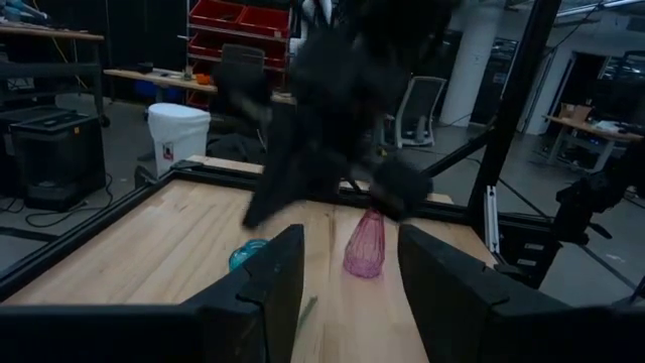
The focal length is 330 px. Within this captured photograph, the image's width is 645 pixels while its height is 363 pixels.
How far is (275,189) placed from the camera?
237 millimetres

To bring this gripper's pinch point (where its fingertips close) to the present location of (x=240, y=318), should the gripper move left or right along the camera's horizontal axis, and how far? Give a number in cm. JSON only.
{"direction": "left", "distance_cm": 2.3}

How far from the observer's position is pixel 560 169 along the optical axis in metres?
4.939

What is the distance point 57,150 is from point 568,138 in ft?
18.887

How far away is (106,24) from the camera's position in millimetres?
3550

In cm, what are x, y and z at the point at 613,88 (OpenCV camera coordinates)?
(400.9, -133.5, 448.3)

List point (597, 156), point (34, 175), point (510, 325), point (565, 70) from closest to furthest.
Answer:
1. point (510, 325)
2. point (34, 175)
3. point (597, 156)
4. point (565, 70)

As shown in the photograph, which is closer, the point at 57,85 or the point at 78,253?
the point at 78,253

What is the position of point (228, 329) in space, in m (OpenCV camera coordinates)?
(-0.013, 0.019, 0.043)

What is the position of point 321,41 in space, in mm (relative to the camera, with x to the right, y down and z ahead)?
(-2, -85, 195)

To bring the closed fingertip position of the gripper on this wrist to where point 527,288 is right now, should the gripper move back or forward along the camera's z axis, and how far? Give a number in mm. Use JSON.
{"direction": "back", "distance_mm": 44}

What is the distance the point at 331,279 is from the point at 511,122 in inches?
19.82

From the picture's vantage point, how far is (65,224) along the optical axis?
1883mm

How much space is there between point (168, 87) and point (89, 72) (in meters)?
1.180

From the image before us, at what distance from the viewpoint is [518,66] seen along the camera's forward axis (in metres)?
0.640

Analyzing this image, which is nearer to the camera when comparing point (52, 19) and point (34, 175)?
point (34, 175)

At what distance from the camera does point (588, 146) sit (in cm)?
425.2

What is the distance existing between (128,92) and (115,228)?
13.287 feet

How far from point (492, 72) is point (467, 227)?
5.247 m

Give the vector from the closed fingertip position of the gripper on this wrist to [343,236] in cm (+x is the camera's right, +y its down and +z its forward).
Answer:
(2.6, 8.4, 53.5)

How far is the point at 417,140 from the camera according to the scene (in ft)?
10.280

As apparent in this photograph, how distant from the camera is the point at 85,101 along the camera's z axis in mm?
3582

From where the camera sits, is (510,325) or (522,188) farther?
(522,188)

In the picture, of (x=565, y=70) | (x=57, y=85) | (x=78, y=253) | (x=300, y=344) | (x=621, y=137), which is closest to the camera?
(x=300, y=344)

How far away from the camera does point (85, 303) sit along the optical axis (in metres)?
0.417

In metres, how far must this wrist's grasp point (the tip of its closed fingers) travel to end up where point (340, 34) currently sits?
0.139

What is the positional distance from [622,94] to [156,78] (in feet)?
18.831
